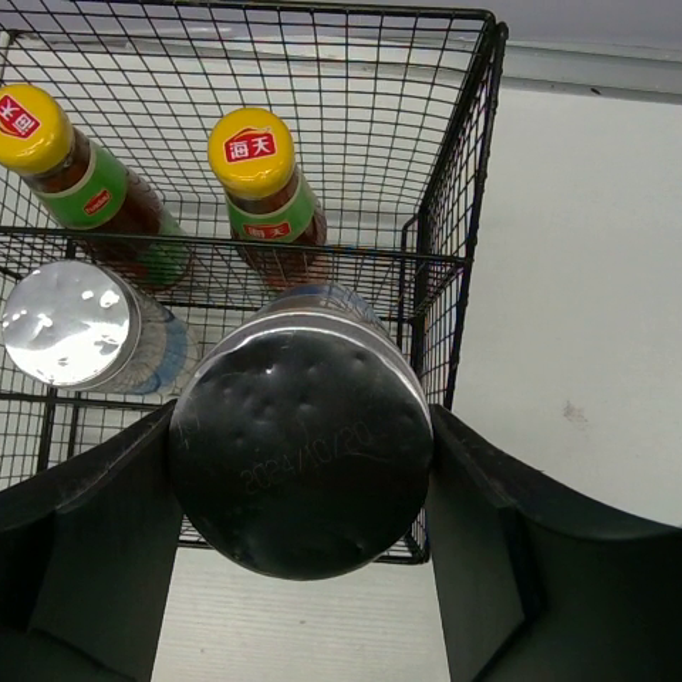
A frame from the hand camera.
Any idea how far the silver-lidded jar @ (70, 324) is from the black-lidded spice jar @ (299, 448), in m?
approximately 0.169 m

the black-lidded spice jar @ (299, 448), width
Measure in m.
approximately 0.059 m

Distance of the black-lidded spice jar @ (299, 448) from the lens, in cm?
approximately 11.5 cm

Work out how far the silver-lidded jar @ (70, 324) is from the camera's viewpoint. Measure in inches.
approximately 9.5 in

